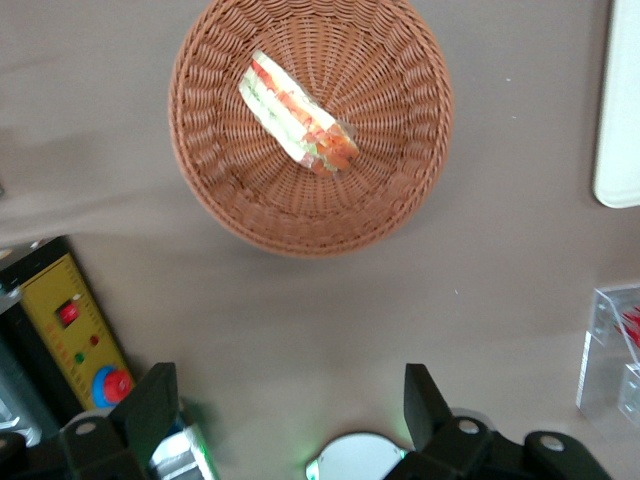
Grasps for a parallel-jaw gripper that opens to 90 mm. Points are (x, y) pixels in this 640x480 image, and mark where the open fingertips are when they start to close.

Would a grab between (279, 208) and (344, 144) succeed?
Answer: No

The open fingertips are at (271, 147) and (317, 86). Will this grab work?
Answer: Yes

